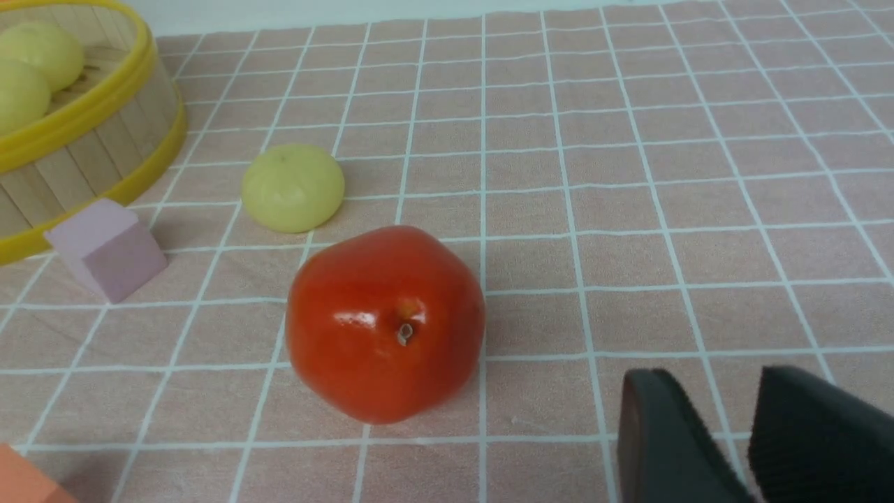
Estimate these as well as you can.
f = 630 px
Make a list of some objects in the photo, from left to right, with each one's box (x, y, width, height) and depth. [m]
yellow rimmed wooden basket: [0, 0, 186, 265], 0.367 m
yellow-green fruit: [0, 21, 85, 71], 0.425 m
yellow-green fruit: [0, 59, 51, 77], 0.397 m
light purple block: [44, 199, 124, 104], 0.309 m
yellow-green fruit: [242, 144, 103, 89], 0.338 m
red tomato: [286, 226, 199, 198], 0.218 m

